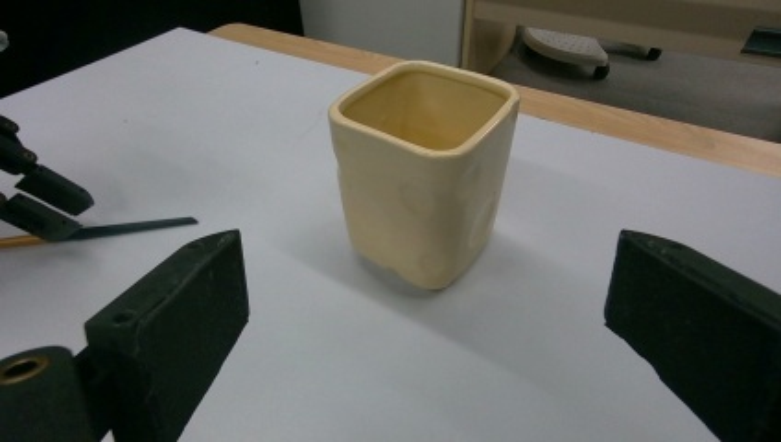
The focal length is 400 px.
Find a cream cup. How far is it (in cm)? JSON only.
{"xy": [424, 170], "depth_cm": 17.9}
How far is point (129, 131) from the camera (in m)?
0.40
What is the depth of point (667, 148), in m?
0.37
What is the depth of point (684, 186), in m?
0.31
